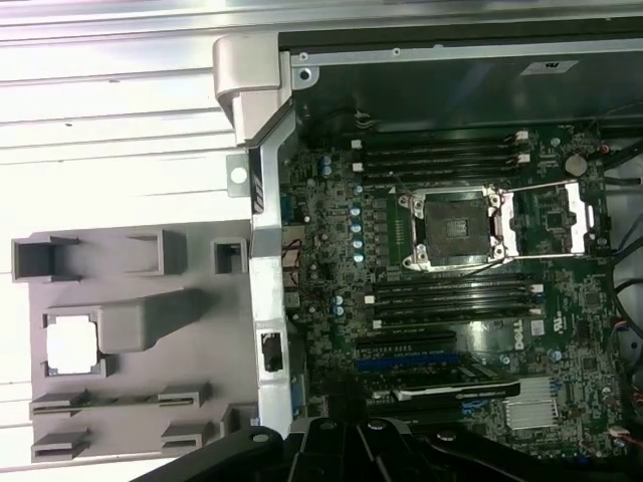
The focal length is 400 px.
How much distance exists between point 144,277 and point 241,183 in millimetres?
195

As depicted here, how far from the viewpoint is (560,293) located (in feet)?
1.185

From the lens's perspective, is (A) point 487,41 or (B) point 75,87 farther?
(B) point 75,87

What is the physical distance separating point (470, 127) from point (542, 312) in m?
0.182

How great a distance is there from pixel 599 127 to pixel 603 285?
5.89 inches

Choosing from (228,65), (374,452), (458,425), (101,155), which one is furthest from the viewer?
(101,155)

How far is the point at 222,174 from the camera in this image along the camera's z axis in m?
0.376

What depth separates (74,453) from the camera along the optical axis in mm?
339

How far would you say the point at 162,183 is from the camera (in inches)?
14.76

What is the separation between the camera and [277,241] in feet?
0.701

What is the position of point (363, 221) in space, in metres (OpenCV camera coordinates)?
(0.038, -0.022, 0.359)

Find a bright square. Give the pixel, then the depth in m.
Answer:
(73, 346), 0.347 m

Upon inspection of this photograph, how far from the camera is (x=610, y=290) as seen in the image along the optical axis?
35.8 cm

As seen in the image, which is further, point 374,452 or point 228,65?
point 228,65

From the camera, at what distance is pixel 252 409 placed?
359 mm

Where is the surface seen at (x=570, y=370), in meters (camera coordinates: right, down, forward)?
(0.227, 0.113, 0.359)

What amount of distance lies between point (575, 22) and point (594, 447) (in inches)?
13.90

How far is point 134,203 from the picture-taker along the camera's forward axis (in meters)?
0.373
